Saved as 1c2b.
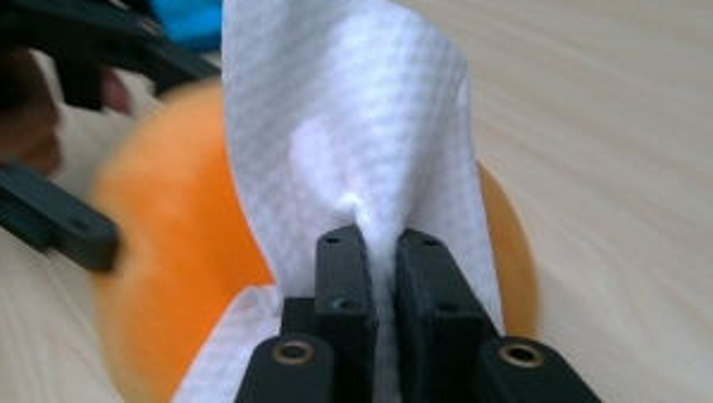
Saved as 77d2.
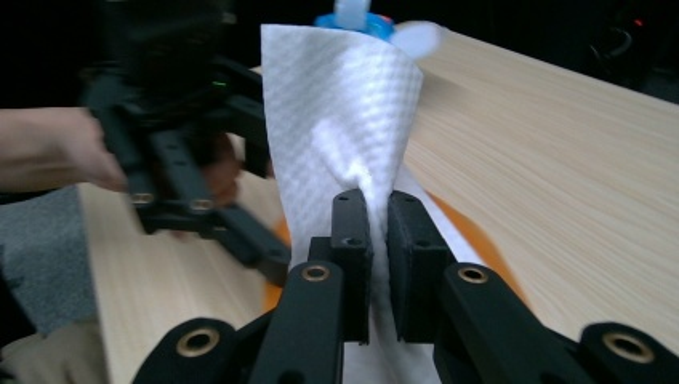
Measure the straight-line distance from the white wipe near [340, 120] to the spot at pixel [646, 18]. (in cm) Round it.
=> 185
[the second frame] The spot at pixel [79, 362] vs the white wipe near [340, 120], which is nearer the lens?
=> white wipe near [340, 120]
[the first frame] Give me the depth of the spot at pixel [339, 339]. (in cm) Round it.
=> 7
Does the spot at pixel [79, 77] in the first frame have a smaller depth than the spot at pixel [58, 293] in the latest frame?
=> Yes
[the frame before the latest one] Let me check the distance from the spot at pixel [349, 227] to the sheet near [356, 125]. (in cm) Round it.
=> 2
